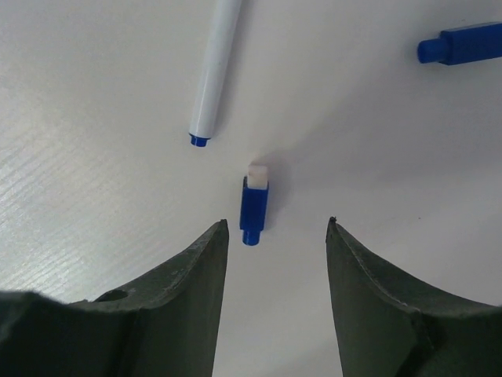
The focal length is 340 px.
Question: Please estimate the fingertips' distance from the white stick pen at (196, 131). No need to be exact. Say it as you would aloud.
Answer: Five centimetres

